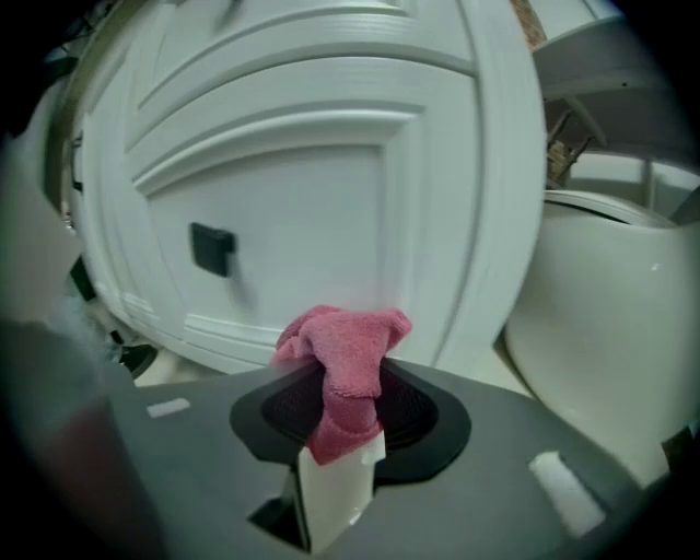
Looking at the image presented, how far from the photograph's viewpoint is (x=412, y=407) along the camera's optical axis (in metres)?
0.064

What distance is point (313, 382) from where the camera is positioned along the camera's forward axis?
0.271 ft

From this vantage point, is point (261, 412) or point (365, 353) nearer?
point (261, 412)

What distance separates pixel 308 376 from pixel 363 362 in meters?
0.032

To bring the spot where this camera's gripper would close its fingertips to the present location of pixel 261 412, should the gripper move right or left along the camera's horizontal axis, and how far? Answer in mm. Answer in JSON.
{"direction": "left", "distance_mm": 25}

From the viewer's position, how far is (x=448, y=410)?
0.153 ft

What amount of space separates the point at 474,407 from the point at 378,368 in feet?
0.188

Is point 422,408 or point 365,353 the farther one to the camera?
point 365,353

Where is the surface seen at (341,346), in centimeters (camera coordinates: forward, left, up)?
(9.1, 0.6, -4.1)

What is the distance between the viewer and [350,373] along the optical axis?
0.087 m

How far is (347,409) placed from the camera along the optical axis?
0.082m

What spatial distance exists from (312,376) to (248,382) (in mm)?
34

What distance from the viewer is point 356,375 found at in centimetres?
8.7

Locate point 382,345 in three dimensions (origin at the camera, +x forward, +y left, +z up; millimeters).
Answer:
(97, -19, -42)

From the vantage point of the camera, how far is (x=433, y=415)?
0.050 m

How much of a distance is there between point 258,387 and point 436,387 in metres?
0.079

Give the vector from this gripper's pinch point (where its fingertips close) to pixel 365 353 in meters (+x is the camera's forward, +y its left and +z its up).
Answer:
(-0.015, -0.015, 0.007)

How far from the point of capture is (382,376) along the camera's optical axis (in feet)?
0.292

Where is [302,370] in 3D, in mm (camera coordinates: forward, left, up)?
(81, 27, -51)

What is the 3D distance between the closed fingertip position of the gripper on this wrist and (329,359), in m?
0.017

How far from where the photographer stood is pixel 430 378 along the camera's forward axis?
0.227 feet

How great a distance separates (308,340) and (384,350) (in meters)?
0.048

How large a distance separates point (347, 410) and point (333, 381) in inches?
0.82
